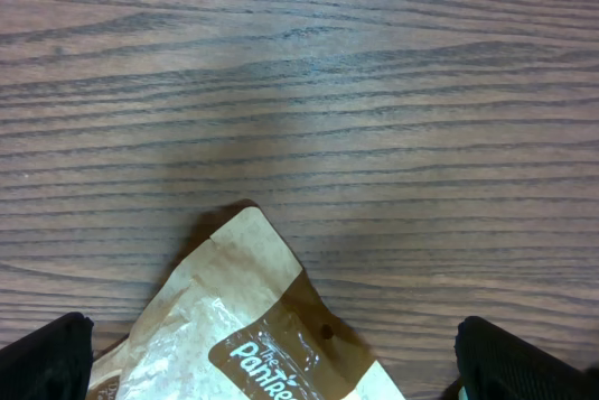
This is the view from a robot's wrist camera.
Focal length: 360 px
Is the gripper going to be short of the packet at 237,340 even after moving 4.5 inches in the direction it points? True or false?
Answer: False
